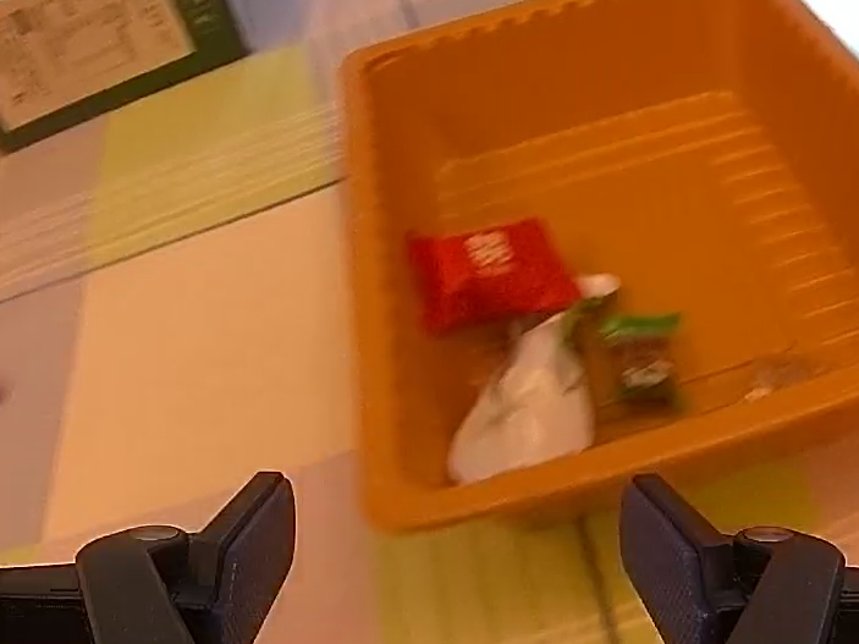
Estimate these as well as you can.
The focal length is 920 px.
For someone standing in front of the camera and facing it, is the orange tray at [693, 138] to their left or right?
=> Left.
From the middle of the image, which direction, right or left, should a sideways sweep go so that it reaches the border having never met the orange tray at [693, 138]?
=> Left.
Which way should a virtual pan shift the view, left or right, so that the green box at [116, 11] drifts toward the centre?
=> Left.
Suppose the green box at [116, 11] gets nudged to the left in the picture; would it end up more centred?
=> No.
